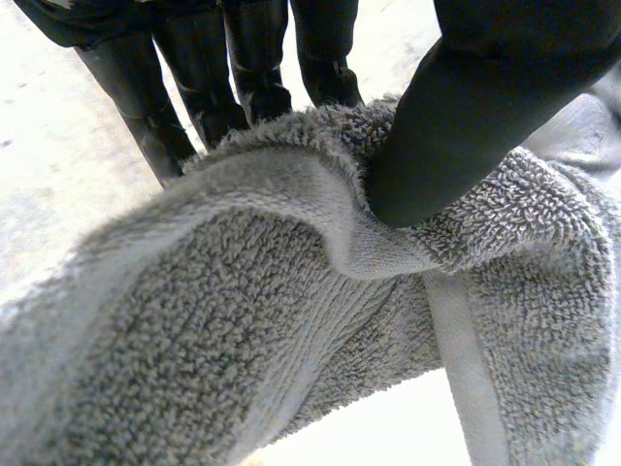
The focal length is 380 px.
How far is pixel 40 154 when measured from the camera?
1.853 ft

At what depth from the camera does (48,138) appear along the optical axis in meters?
0.57

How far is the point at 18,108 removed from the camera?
55.6cm

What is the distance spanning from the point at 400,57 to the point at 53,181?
78.9cm

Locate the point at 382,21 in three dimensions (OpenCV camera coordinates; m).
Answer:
(0.171, -0.516, 0.910)

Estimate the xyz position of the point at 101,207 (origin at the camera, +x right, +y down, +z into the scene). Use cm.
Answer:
(-33.3, -4.6, 60.0)

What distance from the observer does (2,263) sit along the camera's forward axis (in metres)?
0.54

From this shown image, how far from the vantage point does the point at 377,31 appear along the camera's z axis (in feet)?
2.95

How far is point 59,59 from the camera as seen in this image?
58.5cm

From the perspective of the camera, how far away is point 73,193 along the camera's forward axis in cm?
58.2

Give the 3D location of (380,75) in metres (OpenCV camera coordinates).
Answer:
(0.164, -0.381, 0.897)

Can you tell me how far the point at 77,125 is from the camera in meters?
0.59

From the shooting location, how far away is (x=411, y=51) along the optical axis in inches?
37.40
